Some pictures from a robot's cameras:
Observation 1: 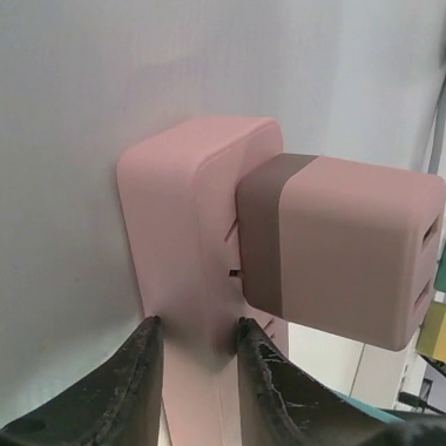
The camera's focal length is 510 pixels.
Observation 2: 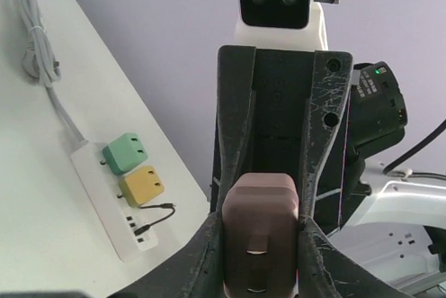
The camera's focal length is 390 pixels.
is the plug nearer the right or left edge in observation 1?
right
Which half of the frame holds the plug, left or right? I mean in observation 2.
left
